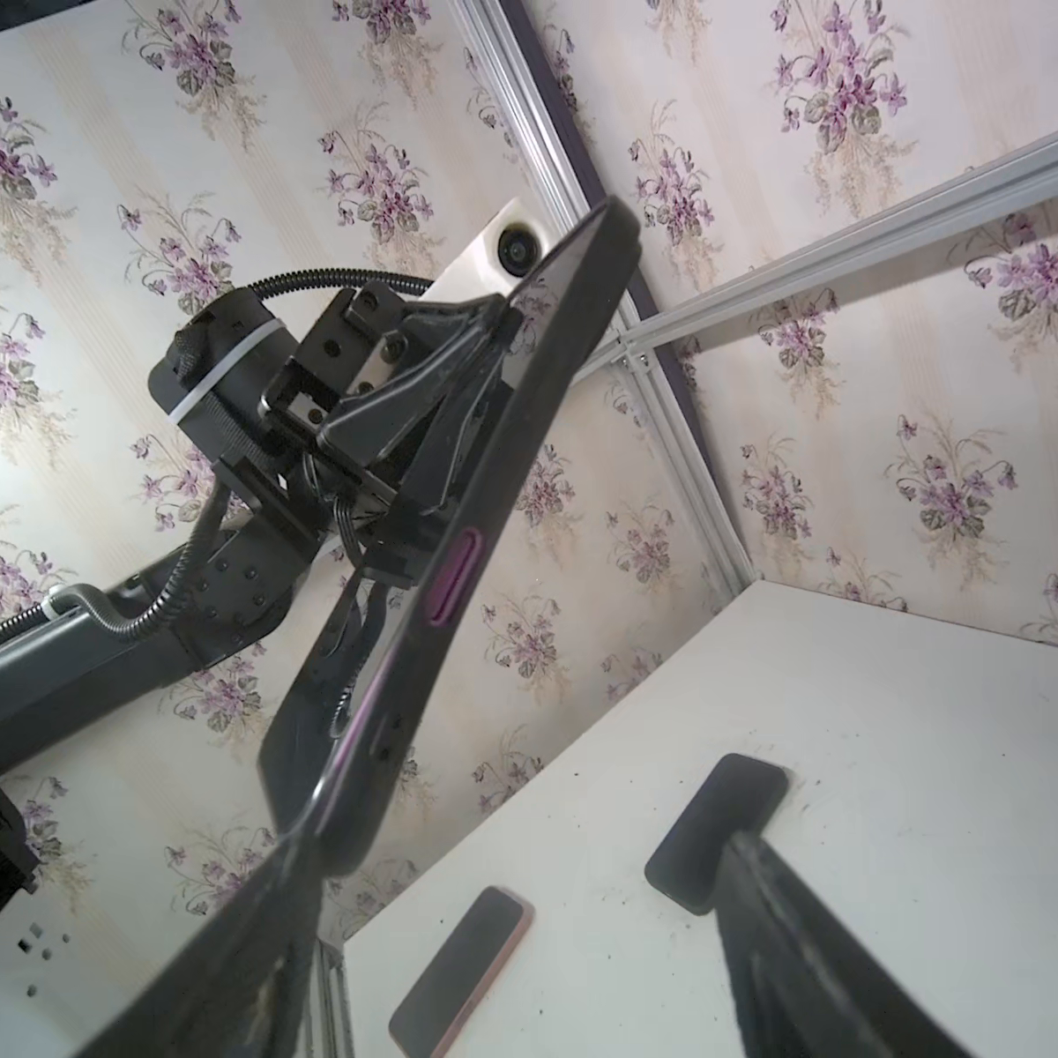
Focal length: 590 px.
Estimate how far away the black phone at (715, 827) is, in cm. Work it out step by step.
Real span ≈ 14.9 cm
Endpoints: (670, 898), (759, 761)
Span in pixels = √((759 − 670)² + (898 − 761)²) = 163 px
Distance = focal length × real span ÷ span in pixels = 590 × 14.9 ÷ 163 = 53.9 cm
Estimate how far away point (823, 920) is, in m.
0.073
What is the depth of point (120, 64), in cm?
60.9
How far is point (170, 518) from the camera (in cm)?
65.6
